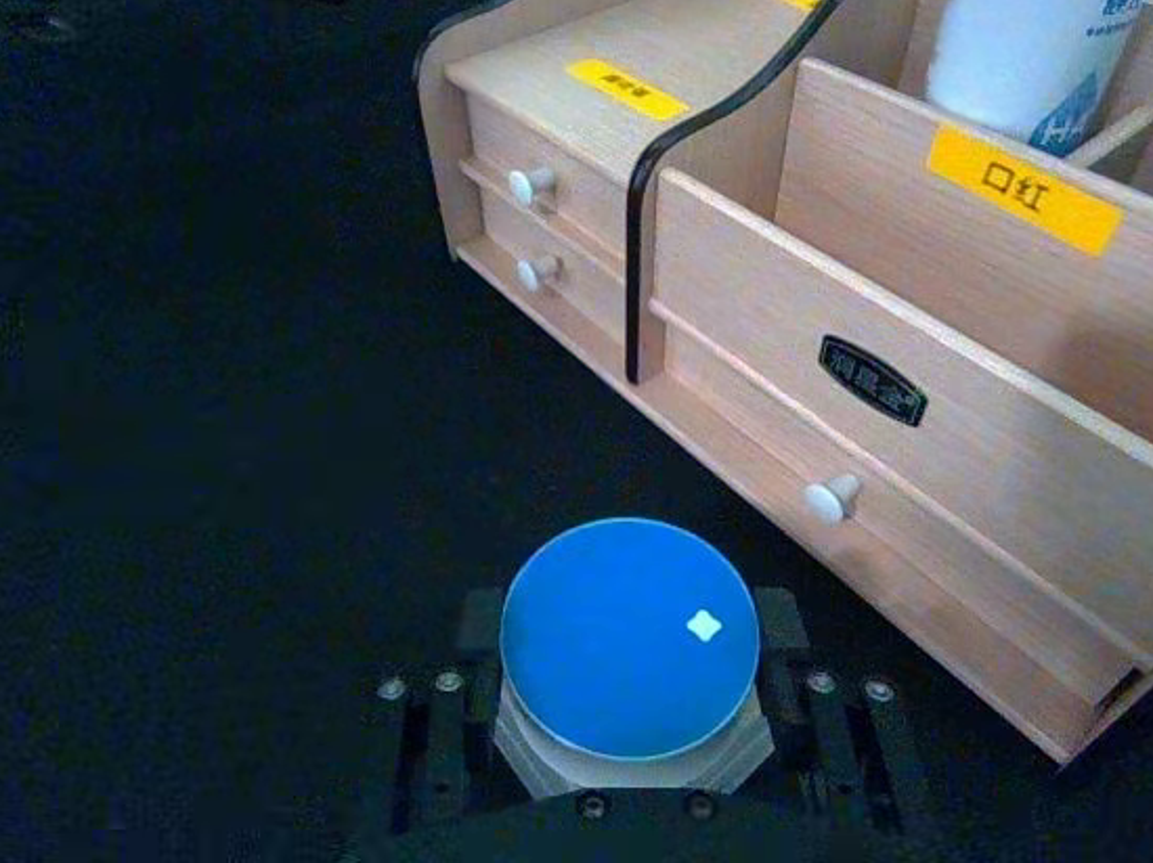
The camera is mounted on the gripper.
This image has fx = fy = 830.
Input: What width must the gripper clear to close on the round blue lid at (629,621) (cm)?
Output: 4.7cm
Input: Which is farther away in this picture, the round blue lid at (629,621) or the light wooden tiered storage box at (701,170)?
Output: the light wooden tiered storage box
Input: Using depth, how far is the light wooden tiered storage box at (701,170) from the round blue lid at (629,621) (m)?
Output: 0.139m
